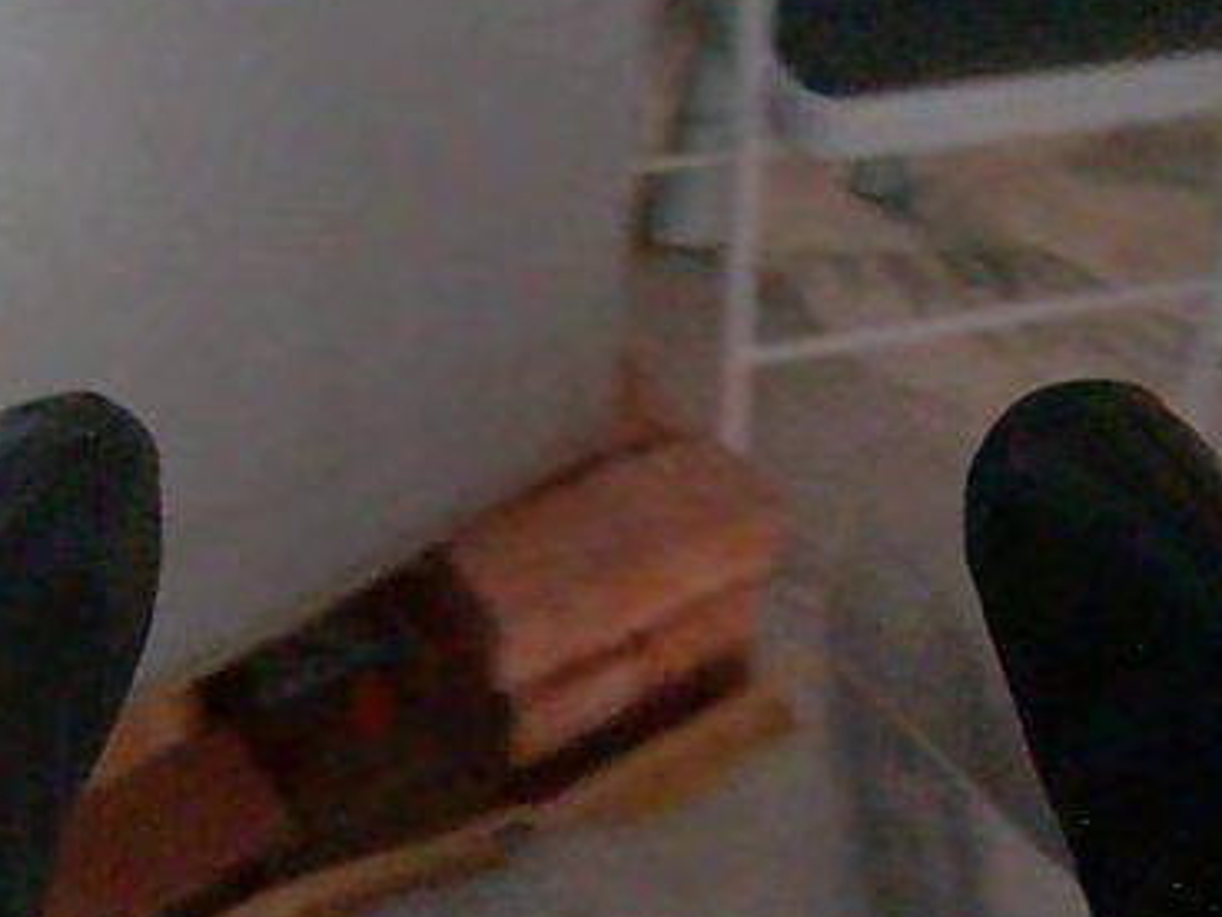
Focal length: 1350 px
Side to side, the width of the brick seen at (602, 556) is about ninety-six millimetres.
